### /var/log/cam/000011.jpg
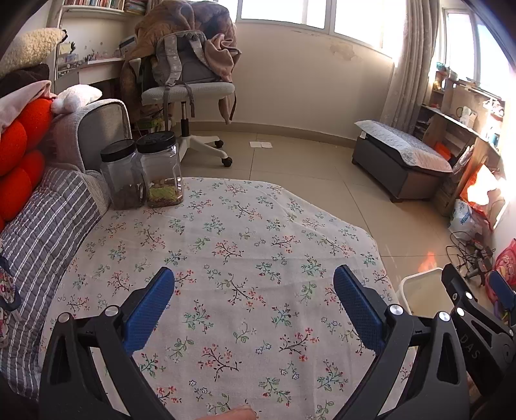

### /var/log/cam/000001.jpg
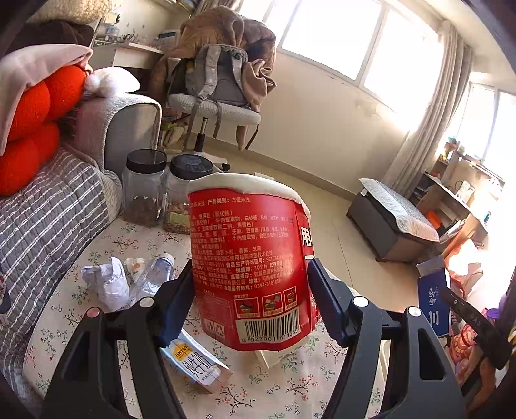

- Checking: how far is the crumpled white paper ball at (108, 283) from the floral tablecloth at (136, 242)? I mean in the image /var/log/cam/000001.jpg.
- distance from the crumpled white paper ball at (108, 283) to the floral tablecloth at (136, 242) is roughly 159 mm
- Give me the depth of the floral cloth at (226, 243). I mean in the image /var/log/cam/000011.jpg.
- The floral cloth at (226, 243) sits 375 mm from the camera.
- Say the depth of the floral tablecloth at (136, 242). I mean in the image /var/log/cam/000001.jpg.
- The photo places the floral tablecloth at (136, 242) at a depth of 365 mm.
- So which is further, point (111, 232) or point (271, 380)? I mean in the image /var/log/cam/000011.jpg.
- When point (111, 232) and point (271, 380) are compared by camera distance, the farther is point (111, 232).
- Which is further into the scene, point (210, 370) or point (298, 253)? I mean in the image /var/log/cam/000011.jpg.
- Of the two, point (210, 370) and point (298, 253), the farther is point (298, 253).
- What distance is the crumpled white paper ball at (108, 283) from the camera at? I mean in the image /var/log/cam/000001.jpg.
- Relative to the camera, the crumpled white paper ball at (108, 283) sits at a depth of 216 mm.
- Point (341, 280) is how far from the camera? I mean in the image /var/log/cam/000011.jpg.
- Relative to the camera, point (341, 280) sits at a depth of 101 mm.
